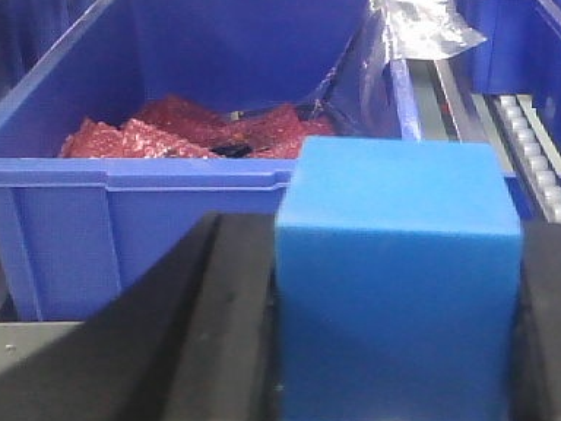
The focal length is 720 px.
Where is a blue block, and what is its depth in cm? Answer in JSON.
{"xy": [401, 240], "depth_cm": 9.3}
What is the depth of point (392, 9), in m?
0.843
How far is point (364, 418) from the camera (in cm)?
11.1
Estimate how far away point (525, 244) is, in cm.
10.0
